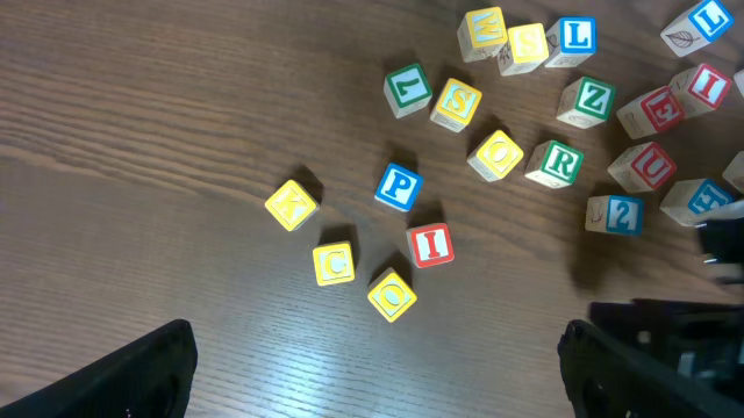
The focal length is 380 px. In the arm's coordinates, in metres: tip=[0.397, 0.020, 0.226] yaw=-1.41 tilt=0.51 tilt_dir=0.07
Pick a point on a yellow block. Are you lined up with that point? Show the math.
Yellow block: pixel (331, 256)
Where the gripper would land: (358, 262)
Error right in the image ~ -0.022 m
Error up in the image ~ 0.007 m
Image right, in the arm's axes = (cos(yaw), sin(yaw)) = (cos(-1.41), sin(-1.41)) = (0.160, -0.987)
Image up, in the arm's axes = (-sin(yaw), cos(yaw)) = (0.987, 0.160)
Move = error right * image right + error up * image up = -0.022 * (0.160, -0.987) + 0.007 * (0.987, 0.160) = (0.003, 0.023) m
Target = tip + move = (0.397, 0.020) + (0.003, 0.023) = (0.400, 0.043) m
Length of the move = sqrt(0.003**2 + 0.023**2) = 0.023 m
Lined up (within 0.02 m)? 0.023 >= 0.02, so no
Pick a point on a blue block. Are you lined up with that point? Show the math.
Blue block: pixel (401, 184)
Where the gripper would land: (358, 262)
Error right in the image ~ 0.033 m
Error up in the image ~ 0.065 m
Image right, in the arm's axes = (cos(yaw), sin(yaw)) = (cos(-1.41), sin(-1.41)) = (0.160, -0.987)
Image up, in the arm's axes = (-sin(yaw), cos(yaw)) = (0.987, 0.160)
Move = error right * image right + error up * image up = 0.033 * (0.160, -0.987) + 0.065 * (0.987, 0.160) = (0.069, -0.022) m
Target = tip + move = (0.397, 0.020) + (0.069, -0.022) = (0.466, -0.002) m
Length of the move = sqrt(0.069**2 + (-0.022)**2) = 0.072 m
Lined up (within 0.02 m)? 0.072 >= 0.02, so no
